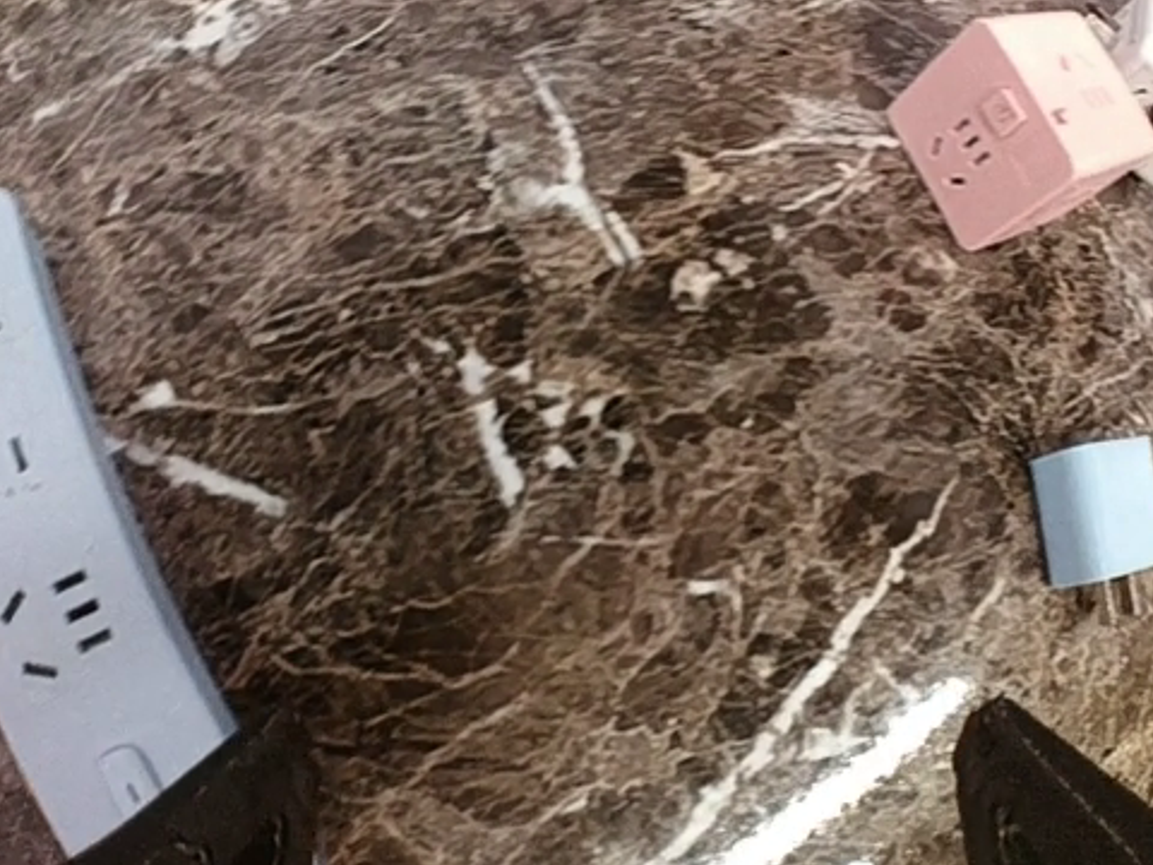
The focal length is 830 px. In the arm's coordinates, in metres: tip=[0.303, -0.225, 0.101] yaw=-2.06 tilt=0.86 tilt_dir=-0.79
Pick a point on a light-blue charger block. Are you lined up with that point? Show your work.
Light-blue charger block: pixel (1098, 488)
Going straight down, the gripper lands at: (516, 709)
Gap right in the picture: about 0.167 m
Gap up in the picture: about 0.050 m
Picture right, in the arm's axes = (cos(yaw), sin(yaw)) = (cos(-2.06), sin(-2.06)) = (-0.470, -0.883)
Picture up, in the arm's axes = (-sin(yaw), cos(yaw)) = (0.883, -0.470)
Move = gap right * picture right + gap up * picture up = 0.167 * (-0.470, -0.883) + 0.050 * (0.883, -0.470) = (-0.034, -0.171) m
Goal = tip + move = (0.303, -0.225) + (-0.034, -0.171) = (0.269, -0.396) m
Distance to move = sqrt((-0.034)^2 + (-0.171)^2) = 0.174 m
Lined up (within 0.02 m)? 0.174 >= 0.02, so no
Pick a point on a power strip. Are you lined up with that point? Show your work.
Power strip: pixel (97, 681)
Going straight down, the gripper lands at: (516, 709)
Gap right in the picture: about -0.089 m
Gap up in the picture: about 0.000 m
Picture right, in the arm's axes = (cos(yaw), sin(yaw)) = (cos(-2.06), sin(-2.06)) = (-0.470, -0.883)
Picture up, in the arm's axes = (-sin(yaw), cos(yaw)) = (0.883, -0.470)
Move = gap right * picture right + gap up * picture up = -0.089 * (-0.470, -0.883) + 0.000 * (0.883, -0.470) = (0.042, 0.079) m
Goal = tip + move = (0.303, -0.225) + (0.042, 0.079) = (0.345, -0.146) m
Distance to move = sqrt(0.042^2 + 0.079^2) = 0.089 m
Lined up (within 0.02 m)? 0.089 >= 0.02, so no
